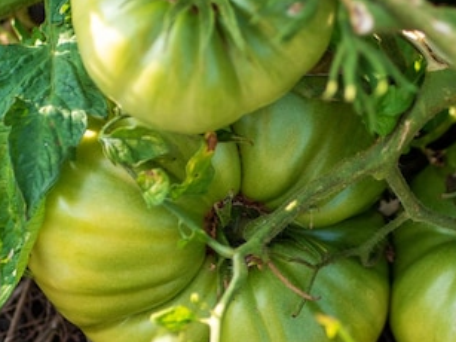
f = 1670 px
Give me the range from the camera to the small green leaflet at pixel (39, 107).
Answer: 49.9 cm
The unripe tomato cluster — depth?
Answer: 53.7 cm
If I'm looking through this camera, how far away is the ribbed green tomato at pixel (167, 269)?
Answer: 52.7 cm
